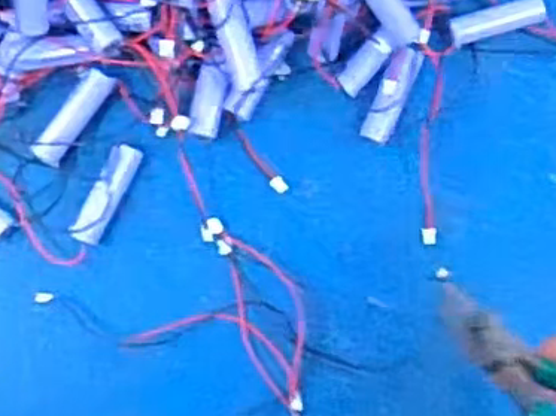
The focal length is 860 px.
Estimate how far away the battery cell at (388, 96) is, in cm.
42.4
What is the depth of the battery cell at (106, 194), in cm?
41.0
